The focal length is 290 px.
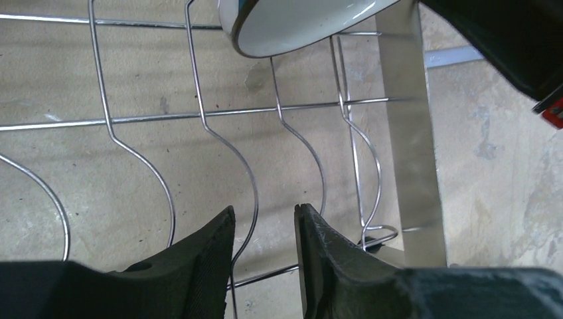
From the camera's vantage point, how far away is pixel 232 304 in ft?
0.598

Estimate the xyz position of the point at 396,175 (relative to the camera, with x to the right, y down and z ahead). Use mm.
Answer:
(93, 11, 239)

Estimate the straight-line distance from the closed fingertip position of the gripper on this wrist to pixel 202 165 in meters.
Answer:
0.057

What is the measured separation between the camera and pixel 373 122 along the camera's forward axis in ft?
0.756

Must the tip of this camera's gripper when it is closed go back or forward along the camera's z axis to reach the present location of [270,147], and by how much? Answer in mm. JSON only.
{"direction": "forward", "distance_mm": 46}

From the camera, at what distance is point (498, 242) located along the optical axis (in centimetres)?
29.6

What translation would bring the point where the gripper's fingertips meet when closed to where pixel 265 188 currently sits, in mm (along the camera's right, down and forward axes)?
(-6, -7, 45)

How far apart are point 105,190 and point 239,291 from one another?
0.101 metres

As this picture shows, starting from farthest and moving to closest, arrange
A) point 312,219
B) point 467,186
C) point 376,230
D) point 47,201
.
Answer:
point 467,186
point 376,230
point 47,201
point 312,219

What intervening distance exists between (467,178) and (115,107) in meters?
0.302

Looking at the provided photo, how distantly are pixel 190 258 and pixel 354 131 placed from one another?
0.561 feet

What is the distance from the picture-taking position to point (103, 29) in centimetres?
15.5

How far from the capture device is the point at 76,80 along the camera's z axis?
5.90 inches

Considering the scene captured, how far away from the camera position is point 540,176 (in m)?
0.329

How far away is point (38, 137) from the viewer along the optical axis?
14.3 cm

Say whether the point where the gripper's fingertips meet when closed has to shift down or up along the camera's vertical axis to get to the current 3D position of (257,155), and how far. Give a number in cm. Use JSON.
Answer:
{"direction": "up", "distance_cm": 3.0}

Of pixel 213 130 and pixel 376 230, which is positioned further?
pixel 376 230

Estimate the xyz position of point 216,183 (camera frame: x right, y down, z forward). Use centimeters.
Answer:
(-4.3, 1.3, 17.9)

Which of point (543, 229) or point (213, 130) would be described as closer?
point (213, 130)

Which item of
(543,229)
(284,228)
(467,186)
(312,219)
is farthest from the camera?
(543,229)

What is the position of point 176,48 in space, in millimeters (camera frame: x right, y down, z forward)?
(-65, -69, 170)

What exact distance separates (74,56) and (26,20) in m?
0.024

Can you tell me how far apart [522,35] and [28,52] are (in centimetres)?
22.1

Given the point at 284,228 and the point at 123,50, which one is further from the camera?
the point at 284,228

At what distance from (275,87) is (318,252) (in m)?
0.131

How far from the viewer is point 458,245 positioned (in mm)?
270

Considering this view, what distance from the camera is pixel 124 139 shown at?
0.159 meters
